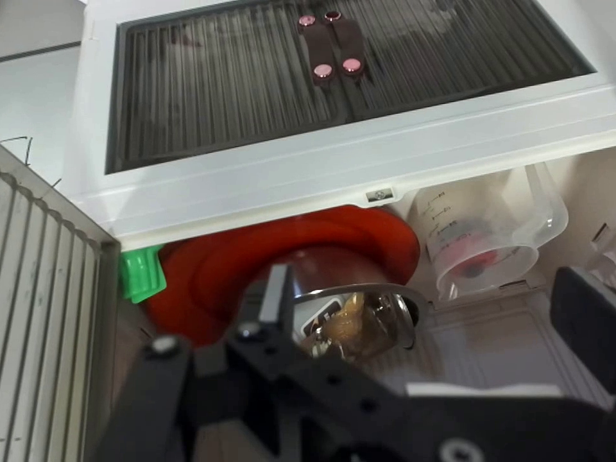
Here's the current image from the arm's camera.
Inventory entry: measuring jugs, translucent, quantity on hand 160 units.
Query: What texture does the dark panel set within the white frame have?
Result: The dark panel has a ribbed texture of parallel ridges.
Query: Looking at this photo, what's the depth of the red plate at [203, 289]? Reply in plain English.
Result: Approximately 0.431 m.
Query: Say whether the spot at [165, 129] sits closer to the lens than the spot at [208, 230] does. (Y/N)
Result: N
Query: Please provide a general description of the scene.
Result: The photo looks into a pale drawer or bin beneath a white-framed, ribbed panel with two dark handles. Inside are a red dish-like object, a shiny metal container, a translucent measuring jug and a small green item. Dark parts of the gripper obscure much of the foreground.
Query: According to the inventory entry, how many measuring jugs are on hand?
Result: The inventory entry lists 160 units on hand.
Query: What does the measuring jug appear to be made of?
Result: Translucent plastic
